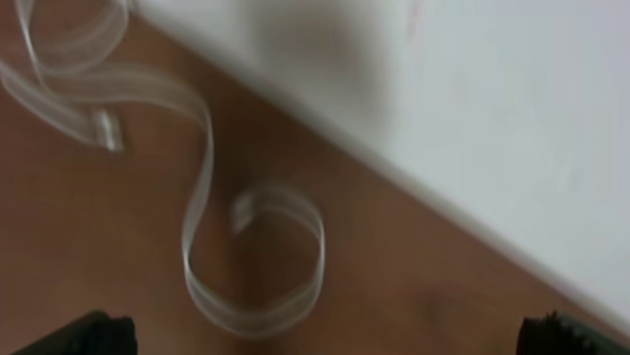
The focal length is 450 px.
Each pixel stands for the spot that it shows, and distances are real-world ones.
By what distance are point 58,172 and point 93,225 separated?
4.7cm

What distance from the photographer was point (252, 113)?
1.334ft

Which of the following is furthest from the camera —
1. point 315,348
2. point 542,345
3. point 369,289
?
point 369,289

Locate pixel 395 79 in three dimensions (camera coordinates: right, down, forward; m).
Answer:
(0.062, -0.075, 0.344)

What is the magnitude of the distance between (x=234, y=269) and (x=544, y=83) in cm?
26.2

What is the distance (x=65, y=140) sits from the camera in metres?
0.348

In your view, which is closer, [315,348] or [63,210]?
[63,210]

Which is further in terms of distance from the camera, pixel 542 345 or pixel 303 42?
pixel 303 42

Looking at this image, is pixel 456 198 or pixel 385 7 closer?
pixel 385 7

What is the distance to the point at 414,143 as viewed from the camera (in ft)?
1.306

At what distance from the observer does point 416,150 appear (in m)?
0.407

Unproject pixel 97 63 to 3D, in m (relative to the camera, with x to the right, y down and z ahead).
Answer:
(-0.178, -0.094, 0.373)

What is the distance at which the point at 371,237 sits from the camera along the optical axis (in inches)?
16.17

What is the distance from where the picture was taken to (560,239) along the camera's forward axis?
1.367 ft

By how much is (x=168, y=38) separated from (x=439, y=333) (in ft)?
1.179

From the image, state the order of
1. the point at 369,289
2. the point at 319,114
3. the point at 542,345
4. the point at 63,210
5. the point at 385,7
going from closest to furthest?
the point at 542,345 < the point at 385,7 < the point at 63,210 < the point at 369,289 < the point at 319,114

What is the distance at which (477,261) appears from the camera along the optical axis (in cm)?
44.2

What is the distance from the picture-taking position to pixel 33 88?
0.352 meters

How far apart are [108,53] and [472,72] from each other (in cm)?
29.1

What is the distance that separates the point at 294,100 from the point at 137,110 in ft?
0.449

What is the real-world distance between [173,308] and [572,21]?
323 millimetres

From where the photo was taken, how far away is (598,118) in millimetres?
283

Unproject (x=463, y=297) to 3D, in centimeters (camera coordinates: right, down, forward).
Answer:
(14.2, 11.5, 42.6)
